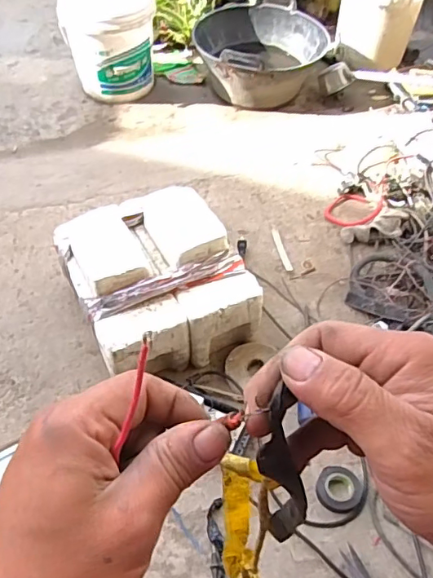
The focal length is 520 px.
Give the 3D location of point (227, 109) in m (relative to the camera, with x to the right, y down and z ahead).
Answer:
(0.030, -0.479, 1.397)

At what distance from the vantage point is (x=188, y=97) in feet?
4.71

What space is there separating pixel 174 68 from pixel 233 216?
2.161 feet

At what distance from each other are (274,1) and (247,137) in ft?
1.48

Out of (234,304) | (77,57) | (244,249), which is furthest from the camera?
(77,57)

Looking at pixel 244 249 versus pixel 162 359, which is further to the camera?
pixel 244 249

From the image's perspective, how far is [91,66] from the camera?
4.370ft

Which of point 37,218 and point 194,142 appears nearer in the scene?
point 37,218

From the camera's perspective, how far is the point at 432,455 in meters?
0.20

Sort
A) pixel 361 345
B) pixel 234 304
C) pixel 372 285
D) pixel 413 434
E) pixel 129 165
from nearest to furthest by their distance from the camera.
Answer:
pixel 413 434 < pixel 361 345 < pixel 234 304 < pixel 372 285 < pixel 129 165

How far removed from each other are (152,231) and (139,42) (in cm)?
69.9

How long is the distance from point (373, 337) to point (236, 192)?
92.6 cm

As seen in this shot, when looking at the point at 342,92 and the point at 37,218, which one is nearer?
the point at 37,218

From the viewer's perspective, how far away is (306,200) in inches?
43.77

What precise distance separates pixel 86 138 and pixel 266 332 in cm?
75.5

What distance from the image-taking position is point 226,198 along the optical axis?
3.665 ft

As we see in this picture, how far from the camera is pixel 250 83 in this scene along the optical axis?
1.32m

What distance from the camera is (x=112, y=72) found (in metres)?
1.34

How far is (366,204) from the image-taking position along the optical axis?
3.593 ft

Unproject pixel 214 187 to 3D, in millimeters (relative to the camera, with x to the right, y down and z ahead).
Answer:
(-6, -221, 1140)

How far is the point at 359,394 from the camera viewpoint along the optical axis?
213 mm

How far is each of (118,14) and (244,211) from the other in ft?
1.97

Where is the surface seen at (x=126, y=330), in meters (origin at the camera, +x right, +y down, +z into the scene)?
(-0.129, 0.060, 0.741)
